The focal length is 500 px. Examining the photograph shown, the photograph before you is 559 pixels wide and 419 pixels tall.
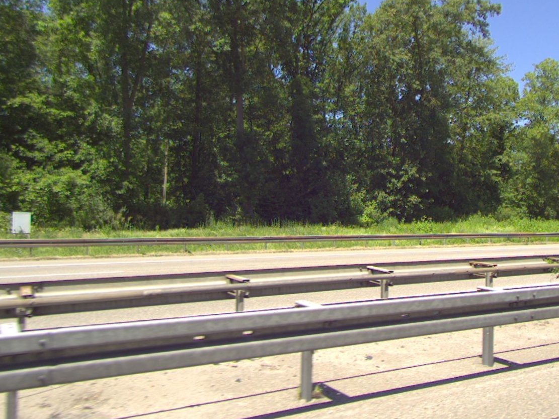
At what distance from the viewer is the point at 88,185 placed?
42.3 m

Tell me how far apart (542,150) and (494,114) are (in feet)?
35.5

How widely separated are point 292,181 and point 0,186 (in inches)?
835

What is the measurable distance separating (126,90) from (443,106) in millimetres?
33656

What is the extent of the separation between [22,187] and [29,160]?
7.74m

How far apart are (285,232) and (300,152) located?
14927 mm

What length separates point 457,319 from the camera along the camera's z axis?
4.06 meters

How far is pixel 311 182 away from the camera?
42.5 metres

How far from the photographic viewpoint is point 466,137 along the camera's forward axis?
53.5m

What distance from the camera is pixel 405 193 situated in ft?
148

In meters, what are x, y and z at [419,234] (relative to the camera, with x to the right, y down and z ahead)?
(8.23, 1.39, 28.48)

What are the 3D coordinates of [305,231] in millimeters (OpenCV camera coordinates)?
(1630, 1251, 29828)

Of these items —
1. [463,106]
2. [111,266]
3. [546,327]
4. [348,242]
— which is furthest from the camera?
[463,106]

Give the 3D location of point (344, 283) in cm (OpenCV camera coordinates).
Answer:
(86, 93, 644)

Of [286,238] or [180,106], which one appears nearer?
[286,238]

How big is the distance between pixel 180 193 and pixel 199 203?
6812mm

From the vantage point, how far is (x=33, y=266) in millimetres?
15051

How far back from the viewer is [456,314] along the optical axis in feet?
13.3

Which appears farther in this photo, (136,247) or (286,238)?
(286,238)

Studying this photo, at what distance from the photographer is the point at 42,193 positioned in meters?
34.8

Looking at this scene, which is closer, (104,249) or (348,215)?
(104,249)

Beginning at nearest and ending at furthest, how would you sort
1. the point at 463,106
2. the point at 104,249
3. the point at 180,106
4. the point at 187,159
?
the point at 104,249, the point at 180,106, the point at 187,159, the point at 463,106

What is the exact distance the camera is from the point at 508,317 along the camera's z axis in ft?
14.1
